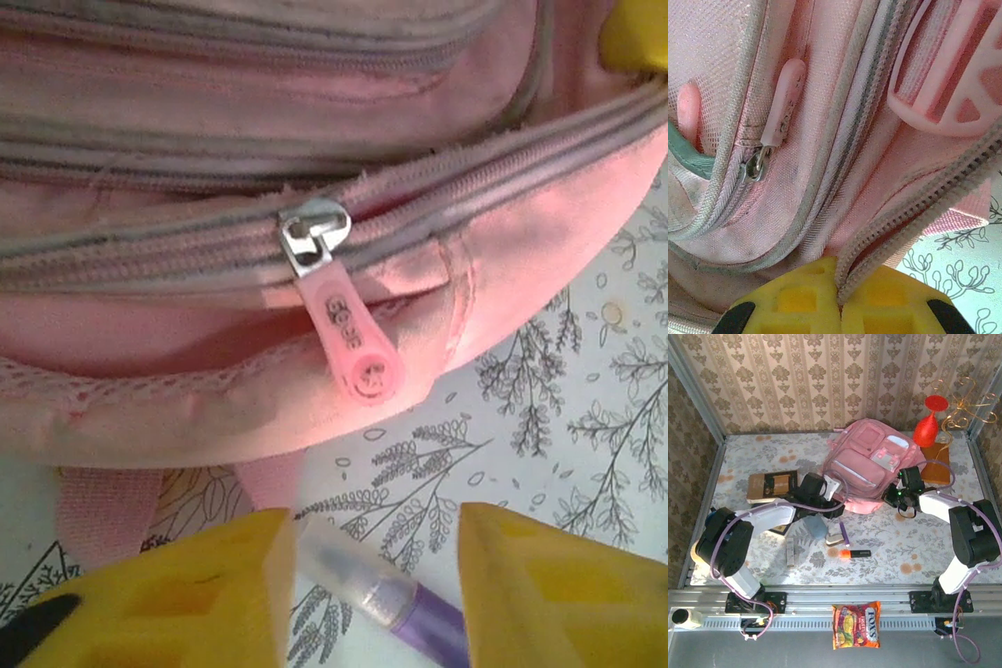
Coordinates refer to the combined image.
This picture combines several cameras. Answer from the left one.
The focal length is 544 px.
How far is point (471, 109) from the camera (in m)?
0.159
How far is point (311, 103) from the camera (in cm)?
13.5
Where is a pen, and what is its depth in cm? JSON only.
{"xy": [397, 613], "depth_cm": 15.6}
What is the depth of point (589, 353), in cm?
20.1
